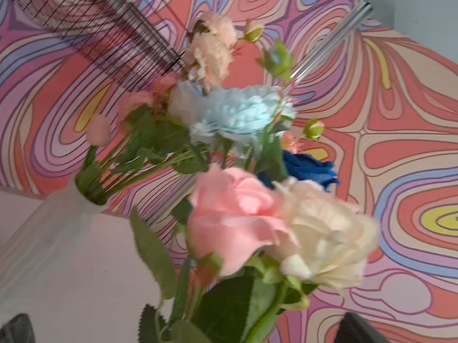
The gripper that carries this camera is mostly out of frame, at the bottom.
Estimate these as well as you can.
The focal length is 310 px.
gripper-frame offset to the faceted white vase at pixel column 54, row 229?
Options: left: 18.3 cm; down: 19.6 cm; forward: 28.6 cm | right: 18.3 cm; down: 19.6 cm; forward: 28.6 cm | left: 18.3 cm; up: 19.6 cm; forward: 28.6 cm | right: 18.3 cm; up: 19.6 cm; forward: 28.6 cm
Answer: left: 18.3 cm; down: 19.6 cm; forward: 28.6 cm
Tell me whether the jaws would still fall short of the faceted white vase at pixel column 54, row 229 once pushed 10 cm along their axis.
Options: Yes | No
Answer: Yes
